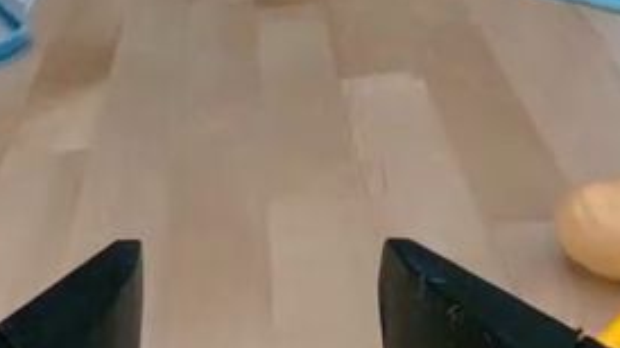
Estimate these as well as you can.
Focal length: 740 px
The point at <560, 236> has a depth from the camera of 31.2 centimetres.
The point at <349, 35> has a depth from the camera of 47.7 centimetres.
The point at <62, 136> has a depth from the camera of 39.0 centimetres.
The point at <288, 303> has a depth from the camera of 29.9 centimetres.
The point at <279, 134> has a depth from the camera of 39.3 centimetres.
The point at <437, 163> has a depth from the camera of 37.2 centimetres.
The distance between the lens and the point at <231, 258> is 31.8 centimetres.
